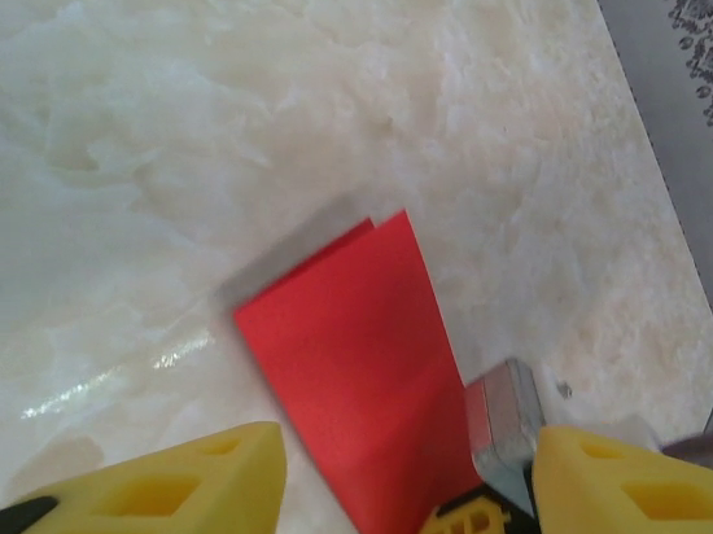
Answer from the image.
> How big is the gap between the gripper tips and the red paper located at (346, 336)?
140 millimetres
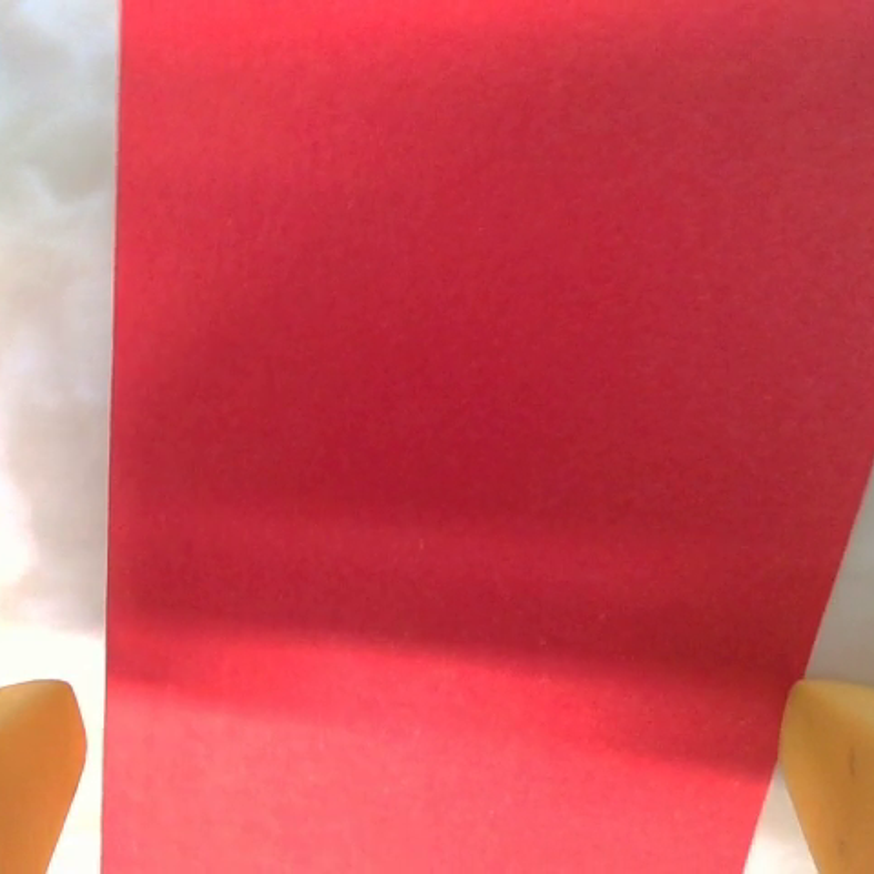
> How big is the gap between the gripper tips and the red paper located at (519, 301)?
54 millimetres
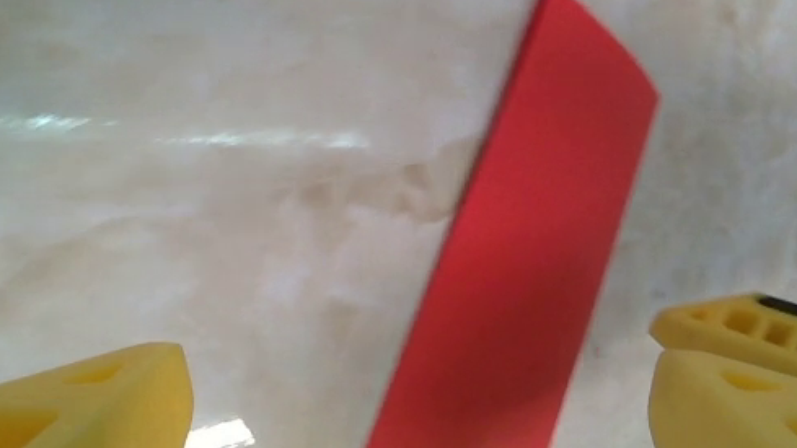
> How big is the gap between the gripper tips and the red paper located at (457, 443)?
154 millimetres
